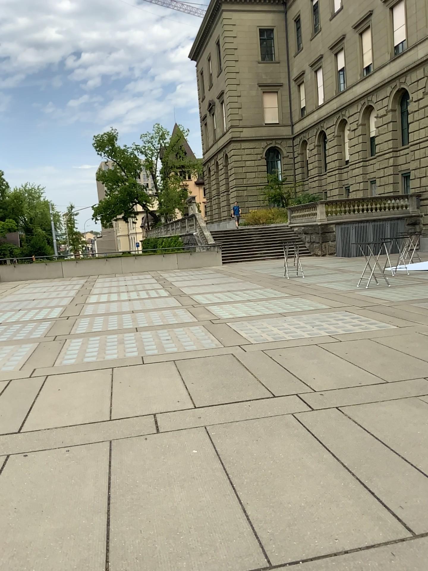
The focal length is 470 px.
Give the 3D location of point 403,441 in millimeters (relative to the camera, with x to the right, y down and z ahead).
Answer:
(1324, 1107, 3330)

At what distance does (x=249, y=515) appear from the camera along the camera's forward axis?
2566 mm

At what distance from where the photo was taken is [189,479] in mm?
2973

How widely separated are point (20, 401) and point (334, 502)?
3.18 metres

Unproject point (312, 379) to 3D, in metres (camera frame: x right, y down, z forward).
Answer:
(0.98, 0.96, 4.77)

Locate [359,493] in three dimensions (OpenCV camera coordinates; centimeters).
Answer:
(82, 120, 271)

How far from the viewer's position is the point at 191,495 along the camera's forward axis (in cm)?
280

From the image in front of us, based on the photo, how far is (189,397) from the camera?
14.6ft

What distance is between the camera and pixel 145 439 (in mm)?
3607

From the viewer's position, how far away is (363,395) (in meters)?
4.28

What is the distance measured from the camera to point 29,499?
2.86m

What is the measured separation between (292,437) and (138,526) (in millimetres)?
1389

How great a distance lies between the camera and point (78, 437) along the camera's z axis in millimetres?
3729

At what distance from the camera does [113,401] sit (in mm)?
4438
